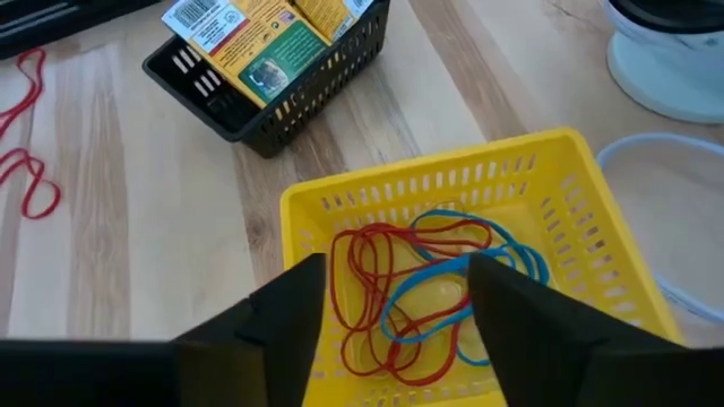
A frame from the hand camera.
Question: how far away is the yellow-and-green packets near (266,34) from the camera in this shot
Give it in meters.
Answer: 0.253 meters

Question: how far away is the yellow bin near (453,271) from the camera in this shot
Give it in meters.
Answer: 0.209 meters

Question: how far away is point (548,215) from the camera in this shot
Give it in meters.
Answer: 0.205 meters

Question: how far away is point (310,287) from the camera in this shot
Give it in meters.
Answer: 0.085 meters

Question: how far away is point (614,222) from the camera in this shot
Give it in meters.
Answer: 0.158 meters

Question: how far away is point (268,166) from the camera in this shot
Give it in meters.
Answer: 0.270 meters

